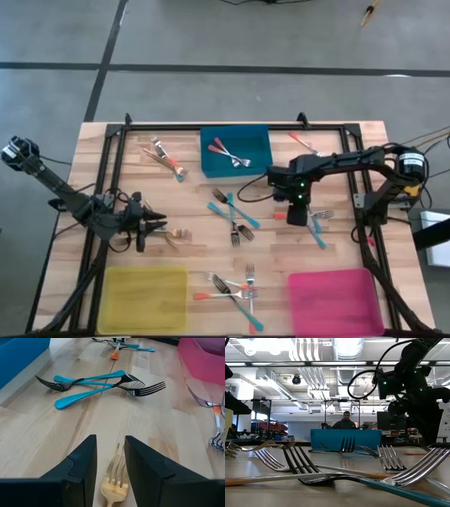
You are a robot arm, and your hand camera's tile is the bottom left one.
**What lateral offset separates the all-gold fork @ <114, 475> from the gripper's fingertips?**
About 0.011 meters right, I think.

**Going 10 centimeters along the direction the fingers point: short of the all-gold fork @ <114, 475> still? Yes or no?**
no

